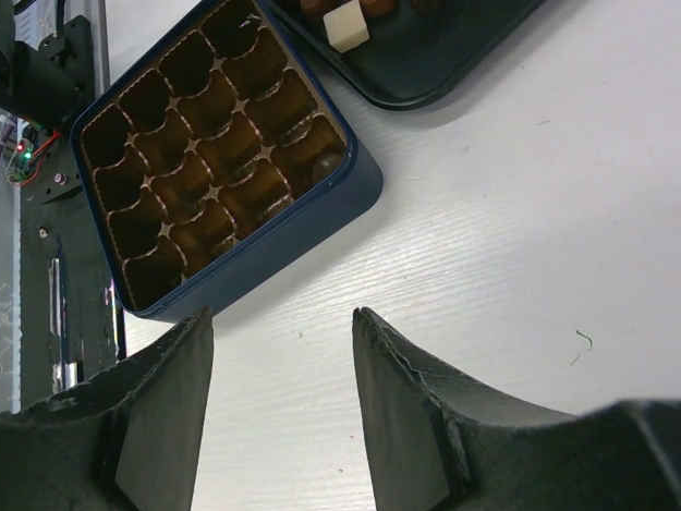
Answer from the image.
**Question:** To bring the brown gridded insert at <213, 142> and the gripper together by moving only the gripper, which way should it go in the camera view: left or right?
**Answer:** left

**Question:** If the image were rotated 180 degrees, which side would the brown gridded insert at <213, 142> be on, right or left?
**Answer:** right

